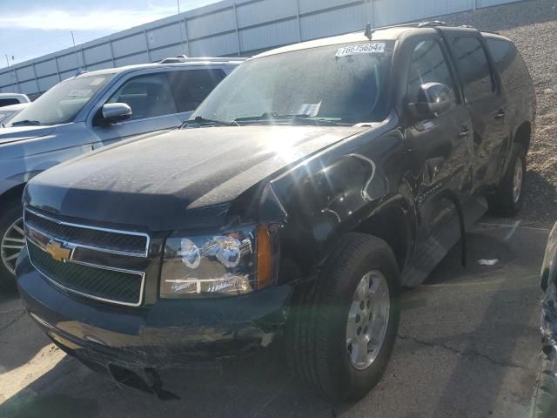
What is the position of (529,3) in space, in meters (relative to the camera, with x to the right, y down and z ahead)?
(9.67, -7.92, 18.41)

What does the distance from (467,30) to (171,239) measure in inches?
141

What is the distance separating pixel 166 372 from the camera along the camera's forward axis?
2.90 m

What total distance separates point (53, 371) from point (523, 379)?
2.89 m

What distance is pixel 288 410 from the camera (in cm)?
255

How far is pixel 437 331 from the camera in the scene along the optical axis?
3156mm

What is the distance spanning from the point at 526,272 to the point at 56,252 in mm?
3489

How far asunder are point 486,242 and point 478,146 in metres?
1.17

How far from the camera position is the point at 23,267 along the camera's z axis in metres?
2.78

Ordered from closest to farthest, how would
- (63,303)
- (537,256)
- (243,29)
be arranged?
(63,303)
(537,256)
(243,29)

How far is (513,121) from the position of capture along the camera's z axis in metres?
4.59

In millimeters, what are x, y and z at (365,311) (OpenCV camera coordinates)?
(465, 544, 2541)

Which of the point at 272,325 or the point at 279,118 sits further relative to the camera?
the point at 279,118

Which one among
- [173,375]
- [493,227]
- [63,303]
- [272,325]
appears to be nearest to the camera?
[272,325]

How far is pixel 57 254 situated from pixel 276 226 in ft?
3.75

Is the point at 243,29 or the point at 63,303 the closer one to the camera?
the point at 63,303

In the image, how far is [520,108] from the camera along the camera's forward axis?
15.9 feet

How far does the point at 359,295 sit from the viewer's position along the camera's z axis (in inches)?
96.6

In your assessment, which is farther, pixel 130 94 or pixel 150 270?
pixel 130 94

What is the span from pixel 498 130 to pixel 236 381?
3110 millimetres

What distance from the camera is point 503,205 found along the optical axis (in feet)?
16.3

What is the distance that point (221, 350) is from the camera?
78.4 inches

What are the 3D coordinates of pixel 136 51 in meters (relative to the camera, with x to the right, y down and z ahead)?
(-11.30, -12.48, 37.97)
